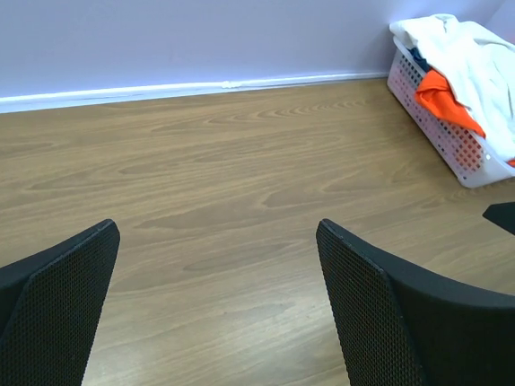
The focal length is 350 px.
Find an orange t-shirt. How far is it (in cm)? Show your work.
Location: (443, 99)
Edges: (421, 82), (484, 133)
Span in the image = √((484 − 421)² + (133 − 82)²) = 81 px
Physical span ≈ 12.9 cm
Depth = focal length × physical span / span in the image = 350 × 12.9 / 81 = 55.7 cm
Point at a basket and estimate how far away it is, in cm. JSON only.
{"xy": [443, 135], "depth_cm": 62.3}
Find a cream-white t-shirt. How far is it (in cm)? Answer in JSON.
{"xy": [479, 63], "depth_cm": 62.0}
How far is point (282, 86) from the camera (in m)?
0.69
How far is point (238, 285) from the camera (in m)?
0.46
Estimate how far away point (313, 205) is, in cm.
54.9
